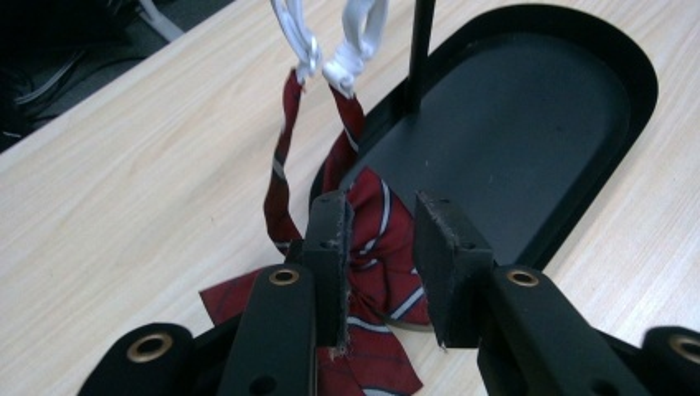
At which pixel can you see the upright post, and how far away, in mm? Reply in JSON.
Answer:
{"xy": [418, 48], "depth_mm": 238}

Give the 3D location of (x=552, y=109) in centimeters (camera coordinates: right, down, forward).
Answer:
(16.4, -7.2, 28.9)

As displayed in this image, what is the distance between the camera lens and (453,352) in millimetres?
218

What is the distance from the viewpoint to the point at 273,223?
17.1 centimetres

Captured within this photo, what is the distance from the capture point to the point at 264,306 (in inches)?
2.48

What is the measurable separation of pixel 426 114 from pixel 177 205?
21.4 cm

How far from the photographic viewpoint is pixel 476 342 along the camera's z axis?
8.0 centimetres

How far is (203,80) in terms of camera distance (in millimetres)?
344

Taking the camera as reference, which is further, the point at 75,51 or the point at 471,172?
the point at 75,51

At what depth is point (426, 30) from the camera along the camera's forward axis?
0.738 ft

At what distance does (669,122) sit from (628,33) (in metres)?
0.101

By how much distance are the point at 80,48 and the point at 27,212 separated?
1.274 meters

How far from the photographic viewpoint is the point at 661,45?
312 millimetres

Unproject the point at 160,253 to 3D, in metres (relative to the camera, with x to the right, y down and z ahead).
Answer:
(-0.141, 0.041, 0.265)

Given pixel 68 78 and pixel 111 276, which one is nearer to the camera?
pixel 111 276

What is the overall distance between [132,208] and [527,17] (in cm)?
37.1

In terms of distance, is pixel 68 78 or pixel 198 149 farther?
pixel 68 78

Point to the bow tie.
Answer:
[375, 248]

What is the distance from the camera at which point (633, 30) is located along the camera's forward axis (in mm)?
323
